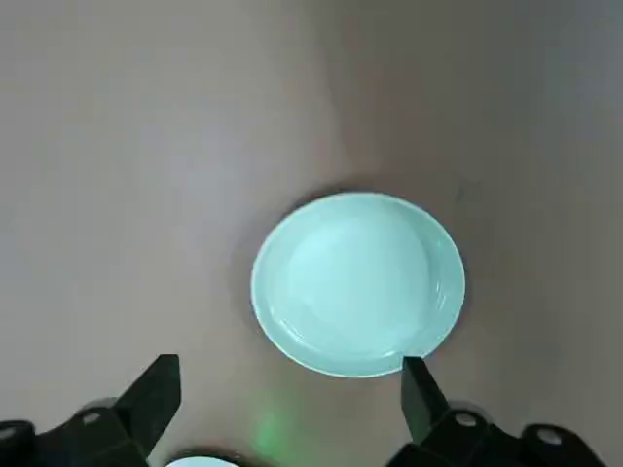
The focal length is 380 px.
In the direction the gripper is pointing, how far off is the blue plate at 357,277?
1. 11 centimetres
2. 20 centimetres
-> 2.
Give the horizontal offset in the image from the fingertips to the blue plate at 357,277.
1. 5 centimetres left
2. 5 centimetres right
-> 2.
